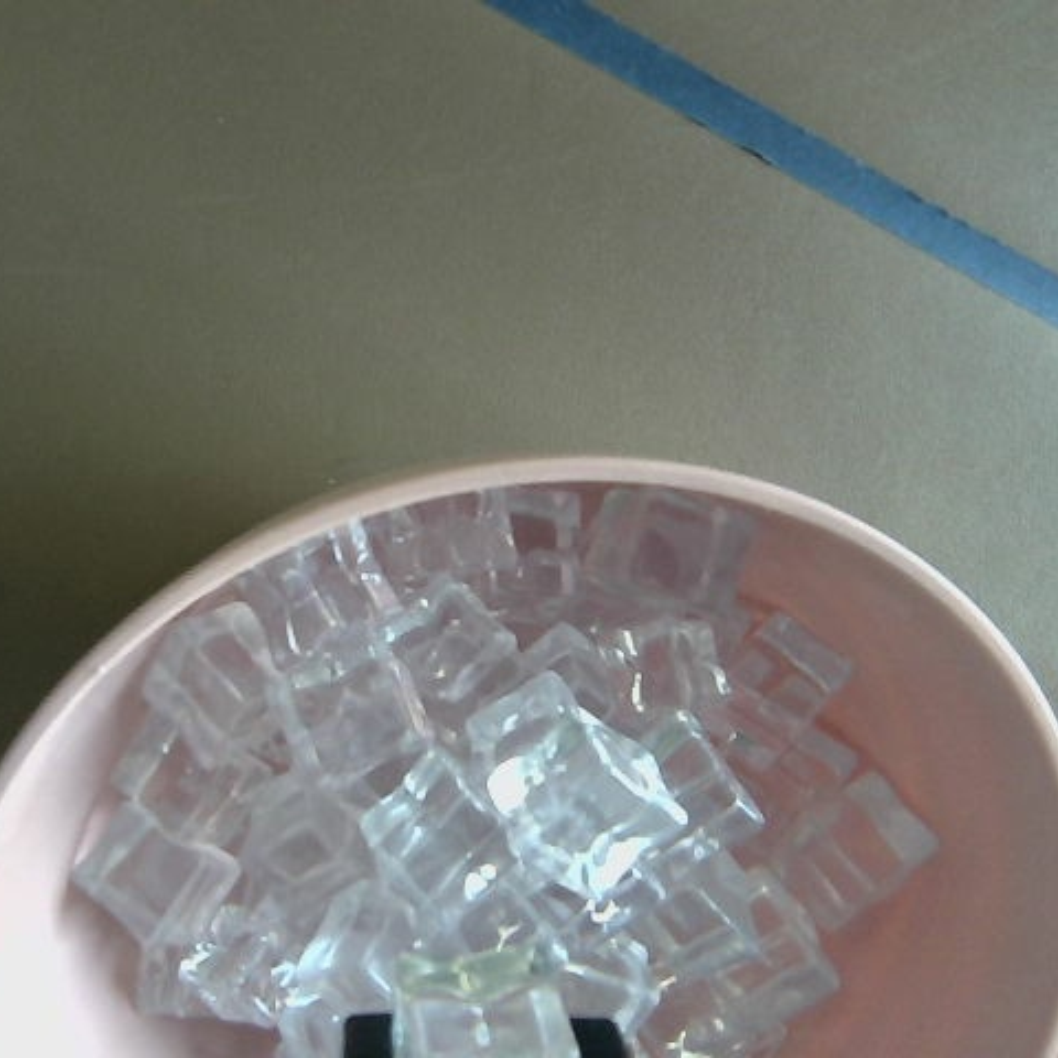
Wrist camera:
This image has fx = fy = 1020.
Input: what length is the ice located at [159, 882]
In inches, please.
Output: Approx. 1.2 inches
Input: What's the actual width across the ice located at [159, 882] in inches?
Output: Approx. 0.8 inches
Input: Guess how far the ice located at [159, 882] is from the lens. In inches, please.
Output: Approx. 8.4 inches
